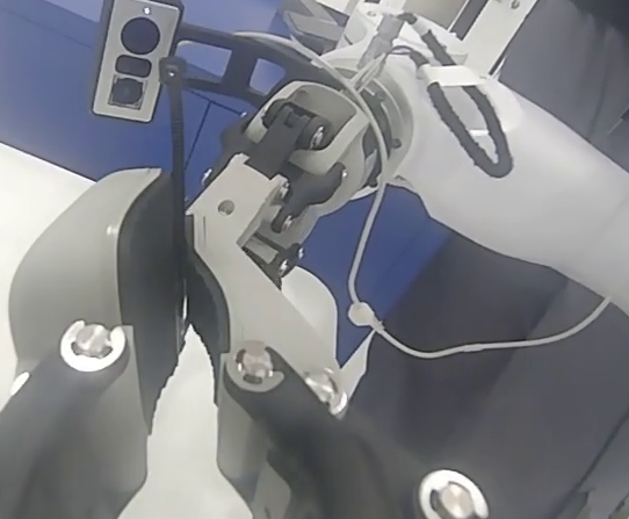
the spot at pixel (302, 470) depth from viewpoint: 3.2 inches
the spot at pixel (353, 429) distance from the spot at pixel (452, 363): 24.2 inches
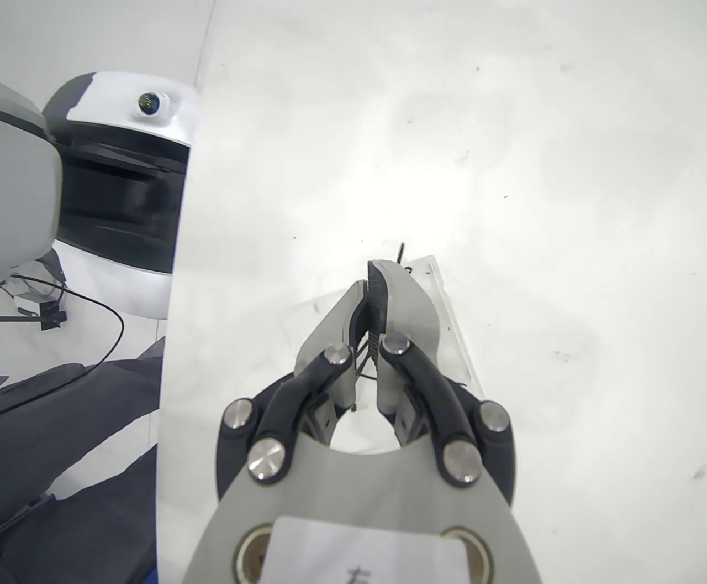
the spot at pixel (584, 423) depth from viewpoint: 6.2 inches
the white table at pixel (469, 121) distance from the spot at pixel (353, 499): 7.3 inches
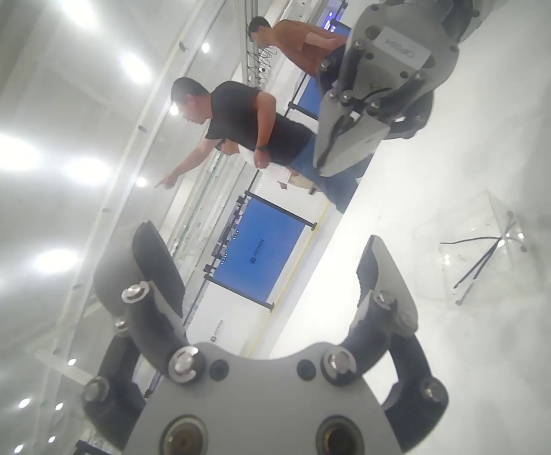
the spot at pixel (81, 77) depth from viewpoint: 93.4 inches
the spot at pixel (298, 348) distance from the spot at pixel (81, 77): 148.2 inches
